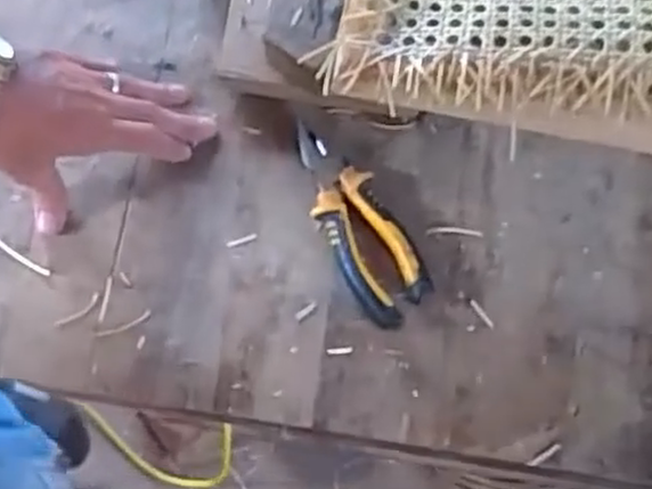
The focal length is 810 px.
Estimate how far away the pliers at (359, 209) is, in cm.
59.0
